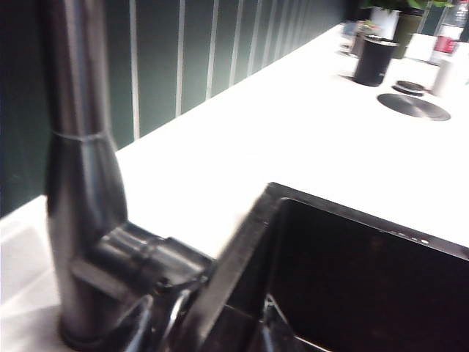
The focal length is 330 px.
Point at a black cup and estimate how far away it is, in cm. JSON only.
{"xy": [374, 60], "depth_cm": 82.3}
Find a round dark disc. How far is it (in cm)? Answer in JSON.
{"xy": [415, 105], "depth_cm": 76.7}
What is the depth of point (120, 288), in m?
0.160
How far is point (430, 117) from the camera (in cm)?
70.3
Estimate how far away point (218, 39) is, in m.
0.427
